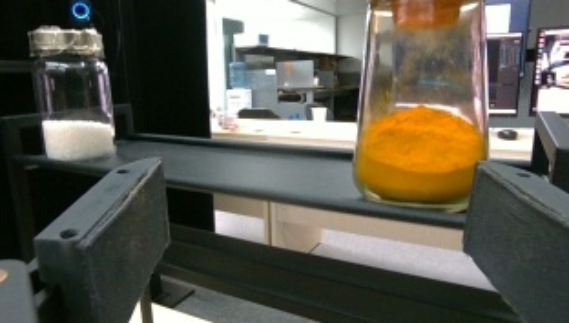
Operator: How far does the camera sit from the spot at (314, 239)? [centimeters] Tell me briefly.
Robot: From where the picture was taken, the spot at (314, 239) is about 221.9 cm away.
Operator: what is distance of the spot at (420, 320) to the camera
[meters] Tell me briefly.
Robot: Seen from the camera, the spot at (420, 320) lies at a depth of 0.275 m.
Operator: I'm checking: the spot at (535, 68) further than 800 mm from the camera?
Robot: Yes.
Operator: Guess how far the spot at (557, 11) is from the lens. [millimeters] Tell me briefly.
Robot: The distance from the camera to the spot at (557, 11) is 5157 mm.
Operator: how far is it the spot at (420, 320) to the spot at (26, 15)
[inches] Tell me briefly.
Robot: Measured in 3D, the distance from the spot at (420, 320) to the spot at (26, 15) is 53.7 in.
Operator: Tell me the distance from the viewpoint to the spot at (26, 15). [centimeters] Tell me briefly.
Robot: The spot at (26, 15) sits 116.8 cm from the camera.
